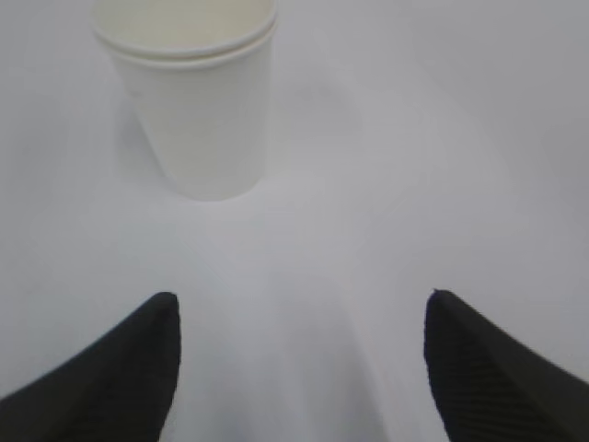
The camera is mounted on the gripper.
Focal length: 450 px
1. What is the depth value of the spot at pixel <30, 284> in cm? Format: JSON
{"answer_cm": 19.5}
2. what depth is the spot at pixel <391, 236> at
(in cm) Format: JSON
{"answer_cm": 21.2}
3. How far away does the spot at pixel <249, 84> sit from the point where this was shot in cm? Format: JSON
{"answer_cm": 18.2}
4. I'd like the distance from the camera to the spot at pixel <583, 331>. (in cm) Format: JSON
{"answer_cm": 17.9}
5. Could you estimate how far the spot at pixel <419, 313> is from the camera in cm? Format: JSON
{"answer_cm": 18.5}
